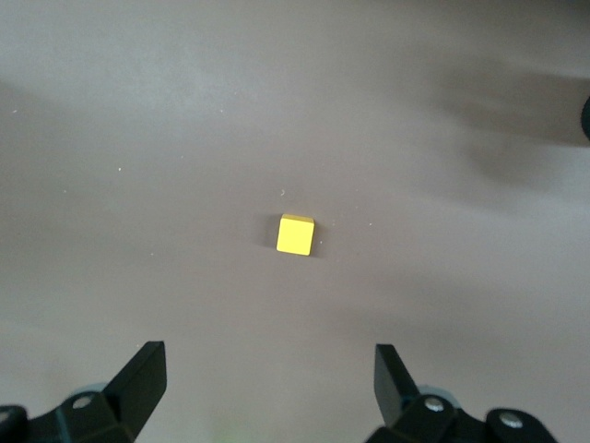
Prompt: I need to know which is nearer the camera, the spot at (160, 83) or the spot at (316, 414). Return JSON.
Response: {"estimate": "spot at (160, 83)"}

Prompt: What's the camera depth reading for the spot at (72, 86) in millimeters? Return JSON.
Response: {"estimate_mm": 555}

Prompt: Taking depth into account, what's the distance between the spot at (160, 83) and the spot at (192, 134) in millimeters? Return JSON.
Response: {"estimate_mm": 89}

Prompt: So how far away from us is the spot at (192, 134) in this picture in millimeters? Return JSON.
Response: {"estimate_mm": 558}

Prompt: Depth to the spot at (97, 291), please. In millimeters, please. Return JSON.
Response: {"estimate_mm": 614}

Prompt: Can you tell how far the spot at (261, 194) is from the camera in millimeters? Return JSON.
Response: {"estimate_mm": 570}

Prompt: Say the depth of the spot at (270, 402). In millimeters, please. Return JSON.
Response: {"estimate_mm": 634}

